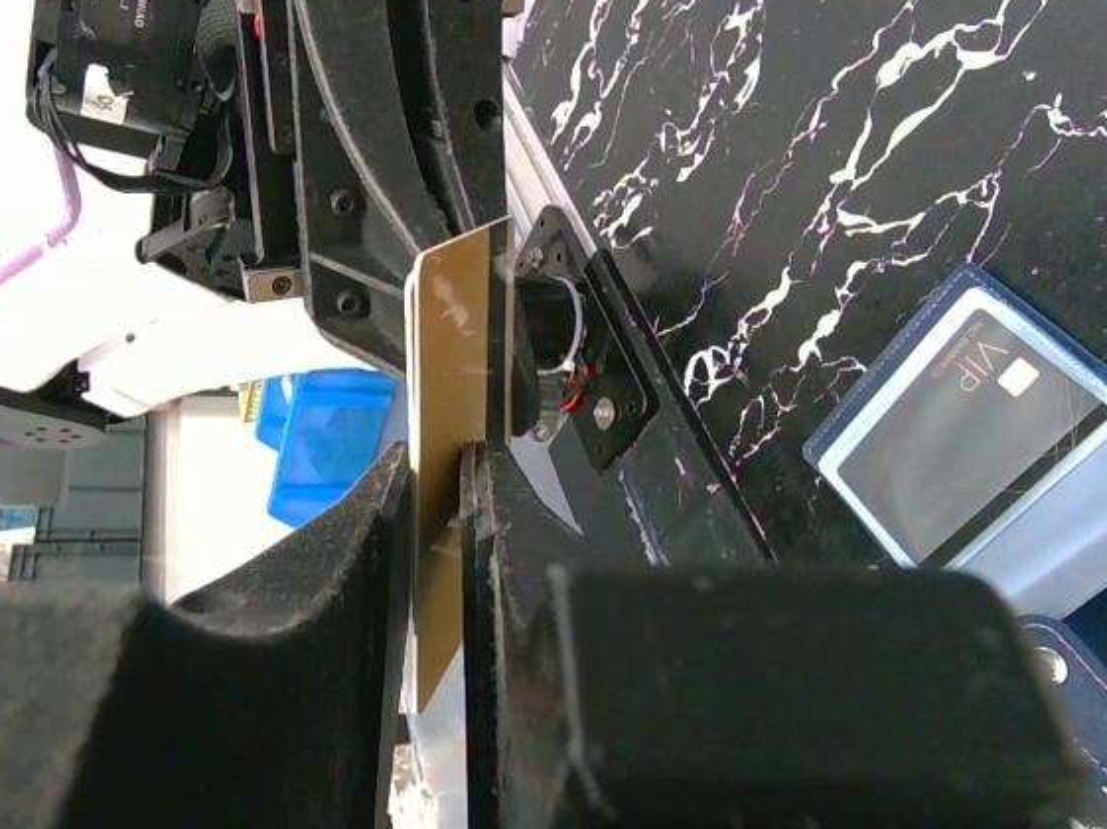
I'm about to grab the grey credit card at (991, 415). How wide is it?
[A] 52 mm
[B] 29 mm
A
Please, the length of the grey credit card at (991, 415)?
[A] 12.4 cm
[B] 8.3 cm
B
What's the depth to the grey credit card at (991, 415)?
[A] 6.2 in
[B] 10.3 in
B
